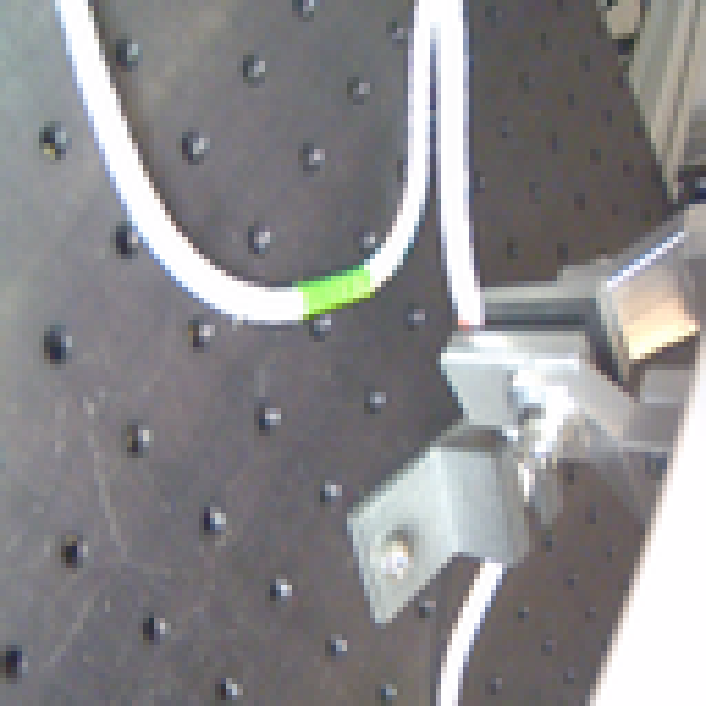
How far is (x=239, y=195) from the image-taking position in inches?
5.67

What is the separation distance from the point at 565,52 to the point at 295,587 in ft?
0.675

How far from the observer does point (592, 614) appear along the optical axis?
0.803 ft

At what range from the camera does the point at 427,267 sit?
18.2 cm

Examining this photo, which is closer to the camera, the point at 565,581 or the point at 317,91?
the point at 317,91

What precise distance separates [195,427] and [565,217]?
0.555 ft

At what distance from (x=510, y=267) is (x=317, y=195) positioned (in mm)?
85

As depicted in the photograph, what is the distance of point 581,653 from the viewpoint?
0.784 ft

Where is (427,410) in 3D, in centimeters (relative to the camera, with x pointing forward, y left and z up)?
(18.1, -2.5, -1.4)

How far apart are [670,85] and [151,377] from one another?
389 mm

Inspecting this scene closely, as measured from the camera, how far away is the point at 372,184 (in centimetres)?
16.9

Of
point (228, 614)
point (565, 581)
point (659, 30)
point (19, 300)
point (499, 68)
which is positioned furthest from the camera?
point (659, 30)

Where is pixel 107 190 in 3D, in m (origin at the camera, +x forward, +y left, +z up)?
(0.124, 0.055, 0.028)

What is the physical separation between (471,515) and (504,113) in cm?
11.3

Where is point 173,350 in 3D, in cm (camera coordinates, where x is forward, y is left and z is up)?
(13.3, 4.1, 0.0)

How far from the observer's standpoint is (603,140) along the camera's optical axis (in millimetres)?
255

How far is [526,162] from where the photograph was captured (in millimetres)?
215

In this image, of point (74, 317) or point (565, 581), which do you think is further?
point (565, 581)

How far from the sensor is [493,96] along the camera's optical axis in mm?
204

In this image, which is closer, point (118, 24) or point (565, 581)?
point (118, 24)

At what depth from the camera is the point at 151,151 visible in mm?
130

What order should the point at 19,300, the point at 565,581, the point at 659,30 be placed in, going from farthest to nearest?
the point at 659,30, the point at 565,581, the point at 19,300

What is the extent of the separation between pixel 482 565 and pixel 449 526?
0.025 metres
